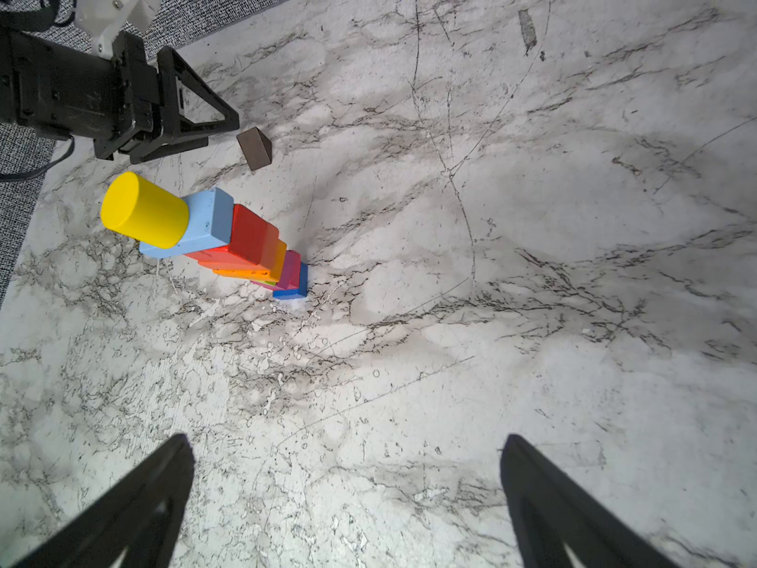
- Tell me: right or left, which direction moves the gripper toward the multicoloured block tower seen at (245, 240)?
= left
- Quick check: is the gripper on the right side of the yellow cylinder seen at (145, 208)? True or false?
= True
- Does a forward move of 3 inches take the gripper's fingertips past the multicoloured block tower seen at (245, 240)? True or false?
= False
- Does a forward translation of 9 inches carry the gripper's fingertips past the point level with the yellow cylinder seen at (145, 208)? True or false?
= True
